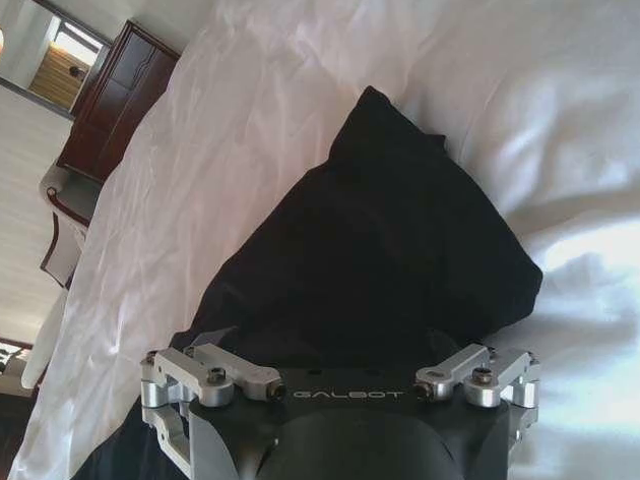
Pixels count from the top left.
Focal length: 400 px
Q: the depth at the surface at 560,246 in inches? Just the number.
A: 6.6
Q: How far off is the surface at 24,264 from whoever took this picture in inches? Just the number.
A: 142.5
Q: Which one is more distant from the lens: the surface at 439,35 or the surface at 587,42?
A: surface at 439,35
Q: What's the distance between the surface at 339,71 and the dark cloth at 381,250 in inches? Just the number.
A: 9.4
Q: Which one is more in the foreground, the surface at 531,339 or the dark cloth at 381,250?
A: surface at 531,339
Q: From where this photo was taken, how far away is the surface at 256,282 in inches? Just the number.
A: 11.4
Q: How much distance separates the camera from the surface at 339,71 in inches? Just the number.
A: 15.2
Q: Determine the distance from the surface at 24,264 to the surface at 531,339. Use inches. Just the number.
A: 175.8
